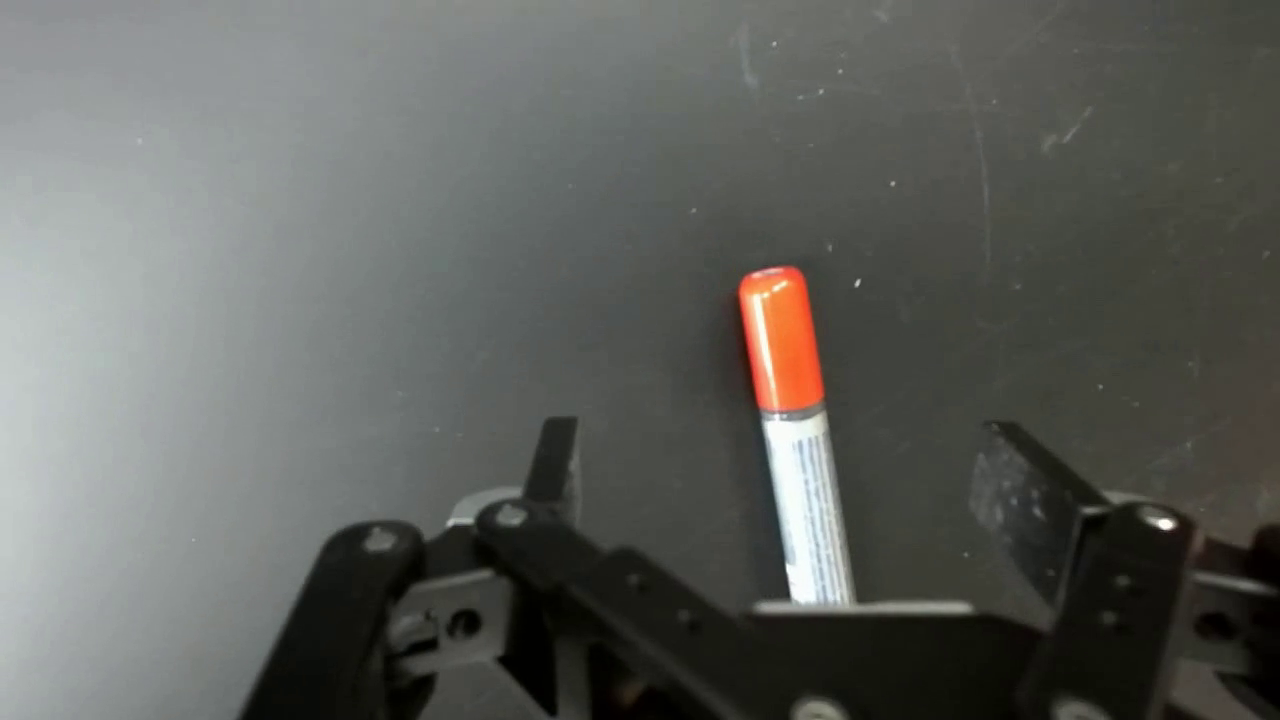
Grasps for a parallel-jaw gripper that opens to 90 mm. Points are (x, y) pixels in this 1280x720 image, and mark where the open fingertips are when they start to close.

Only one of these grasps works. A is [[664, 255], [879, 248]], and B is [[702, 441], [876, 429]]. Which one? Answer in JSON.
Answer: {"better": "B", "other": "slips"}

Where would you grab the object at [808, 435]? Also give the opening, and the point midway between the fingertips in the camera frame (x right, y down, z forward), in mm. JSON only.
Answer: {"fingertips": [[723, 452], [857, 420]], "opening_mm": 40, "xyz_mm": [42, 21, 212]}

